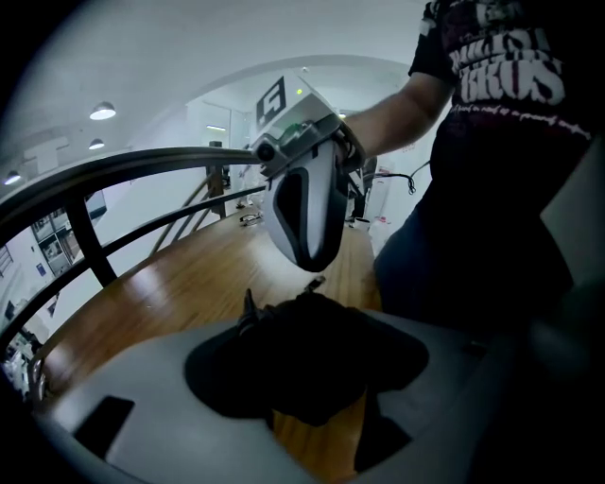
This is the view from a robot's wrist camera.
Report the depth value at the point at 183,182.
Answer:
1.570 m
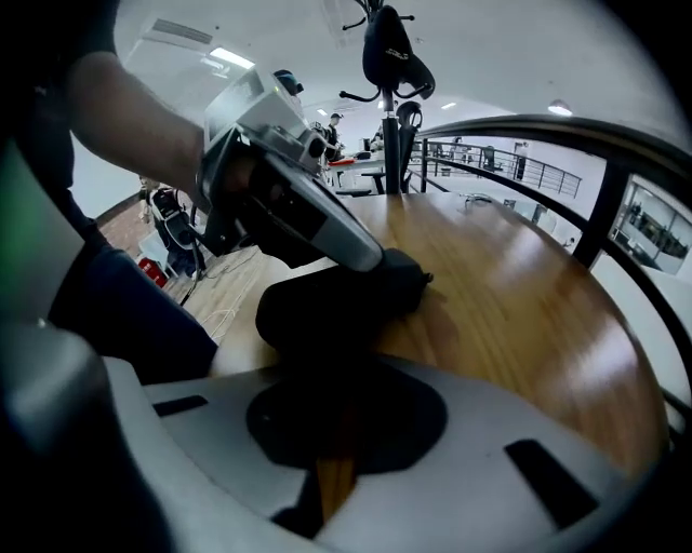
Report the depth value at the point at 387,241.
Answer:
0.265 m
